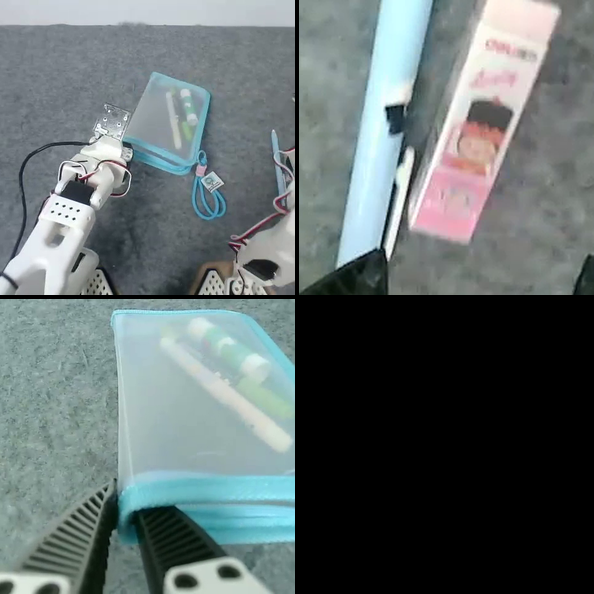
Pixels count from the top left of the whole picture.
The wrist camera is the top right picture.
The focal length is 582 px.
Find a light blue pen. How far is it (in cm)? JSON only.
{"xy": [403, 62], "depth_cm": 13.3}
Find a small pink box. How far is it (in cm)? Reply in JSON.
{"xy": [479, 134], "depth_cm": 13.4}
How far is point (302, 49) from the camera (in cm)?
14.2
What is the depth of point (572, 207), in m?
0.159
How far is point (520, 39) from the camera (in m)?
0.126
